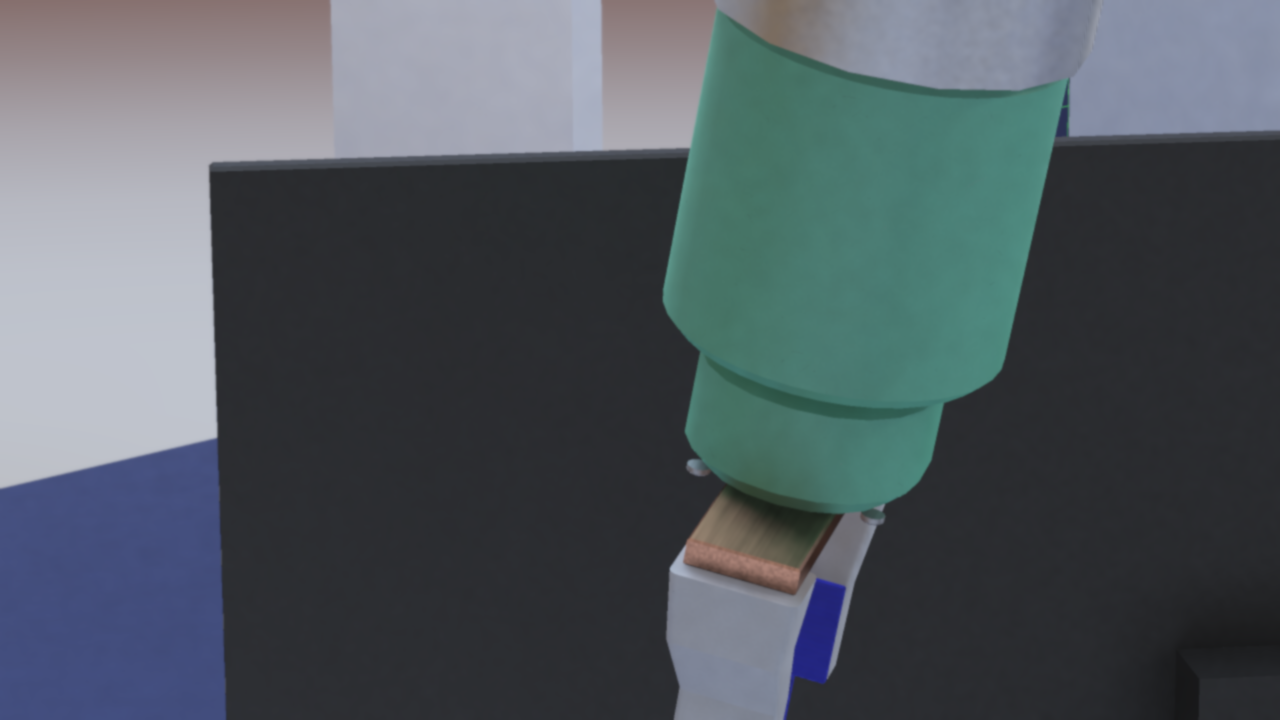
Which one's nearer, the spot at (1248, 622) or the spot at (210, 497)?
spot at (1248, 622)
Which of the spot at (430, 63) and the spot at (615, 578) is at the greater distance from the camera?
spot at (430, 63)
depth from camera for the spot at (730, 667)
I need it in cm. A rough figure will do. Digits only.
89
Answer this for the image: the spot at (1251, 138) closer to the camera than the spot at (835, 377)? Write 1 for yes and 0 for no.
0
What's the as-the-crow-flies distance from the spot at (210, 497) to the spot at (430, 63), in cm? A rough figure will do. Digits only.
221
